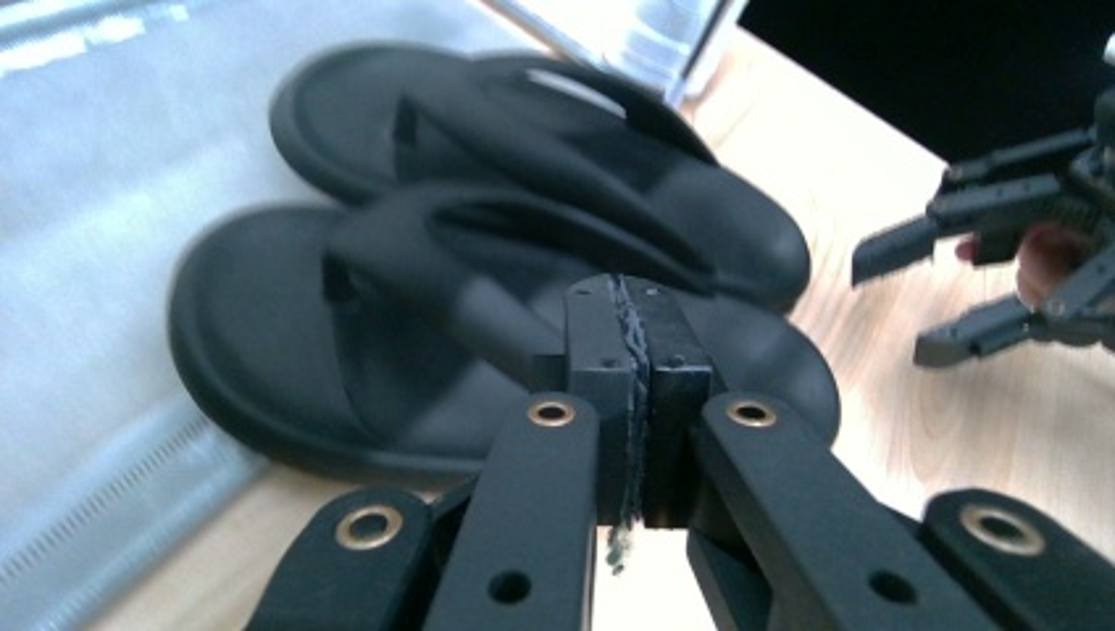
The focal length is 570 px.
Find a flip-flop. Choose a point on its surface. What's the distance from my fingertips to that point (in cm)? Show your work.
Where the fingertips would meet: at (608, 325), depth ≈ 11.2 cm
Flip-flop: at (393, 114), depth ≈ 26.5 cm
Forward = object depth - fingertip depth = 26.5 - 11.2 = 15.3 cm
Right of the fingertips ≈ -8.6 cm
Down from the fingertips ≈ -9.6 cm
Distance = √(forward² + right² + down²) = √(15.3² + (-8.6)² + (-9.6)²) = 20.0 cm
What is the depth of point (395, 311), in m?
0.223
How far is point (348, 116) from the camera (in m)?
0.263
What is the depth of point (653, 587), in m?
0.224
